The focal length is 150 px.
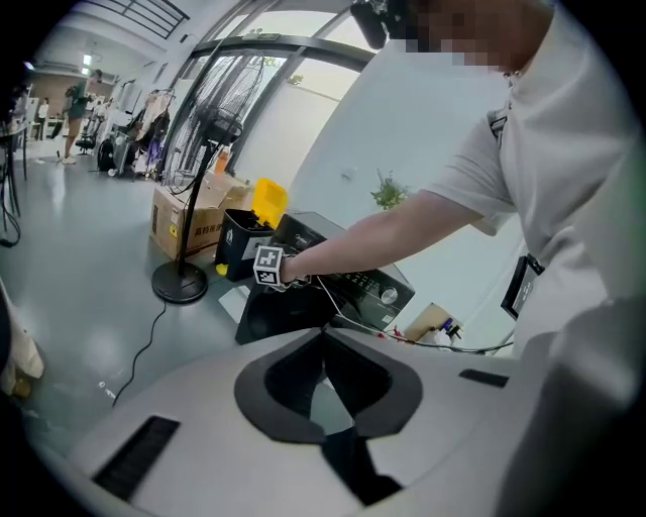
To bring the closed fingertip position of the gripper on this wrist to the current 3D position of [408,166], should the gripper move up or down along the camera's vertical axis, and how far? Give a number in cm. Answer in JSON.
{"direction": "up", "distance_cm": 74.6}

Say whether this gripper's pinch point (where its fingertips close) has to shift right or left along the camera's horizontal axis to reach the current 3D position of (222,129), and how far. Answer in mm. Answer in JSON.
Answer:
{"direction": "left", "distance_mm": 473}

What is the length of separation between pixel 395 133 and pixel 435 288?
133.4 cm

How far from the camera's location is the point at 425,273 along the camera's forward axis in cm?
114.9

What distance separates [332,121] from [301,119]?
428 millimetres

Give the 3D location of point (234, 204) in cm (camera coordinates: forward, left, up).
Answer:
(128.4, 82.9, 49.6)

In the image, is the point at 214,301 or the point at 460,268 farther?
the point at 460,268

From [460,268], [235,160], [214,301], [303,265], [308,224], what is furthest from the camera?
[235,160]

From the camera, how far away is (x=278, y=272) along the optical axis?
35.9cm

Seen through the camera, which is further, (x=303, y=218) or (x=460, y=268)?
(x=460, y=268)

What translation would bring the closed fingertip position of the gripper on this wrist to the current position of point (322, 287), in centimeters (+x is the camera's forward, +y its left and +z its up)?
(44.9, 0.8, -6.0)

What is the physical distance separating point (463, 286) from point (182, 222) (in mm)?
2386

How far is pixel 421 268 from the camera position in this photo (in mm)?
1145

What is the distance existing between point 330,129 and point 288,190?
2.024 feet

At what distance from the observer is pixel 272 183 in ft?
3.680

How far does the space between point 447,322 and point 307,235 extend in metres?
1.638

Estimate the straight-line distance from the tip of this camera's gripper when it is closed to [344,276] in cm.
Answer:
42.4

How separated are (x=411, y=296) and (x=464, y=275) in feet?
3.624

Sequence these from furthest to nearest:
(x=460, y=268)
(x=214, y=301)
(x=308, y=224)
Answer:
(x=460, y=268) > (x=214, y=301) > (x=308, y=224)

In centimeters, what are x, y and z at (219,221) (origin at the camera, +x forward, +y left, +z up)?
(122.0, 93.9, 32.2)

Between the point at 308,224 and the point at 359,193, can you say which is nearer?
the point at 308,224

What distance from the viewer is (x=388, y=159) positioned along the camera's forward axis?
99.3 centimetres

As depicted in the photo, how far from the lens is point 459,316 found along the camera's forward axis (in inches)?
46.96

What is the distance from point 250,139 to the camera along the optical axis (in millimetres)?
1388

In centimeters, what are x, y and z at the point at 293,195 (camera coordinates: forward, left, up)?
(121.1, 24.5, 51.5)

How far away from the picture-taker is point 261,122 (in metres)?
1.313

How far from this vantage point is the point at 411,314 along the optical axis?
126.6 centimetres
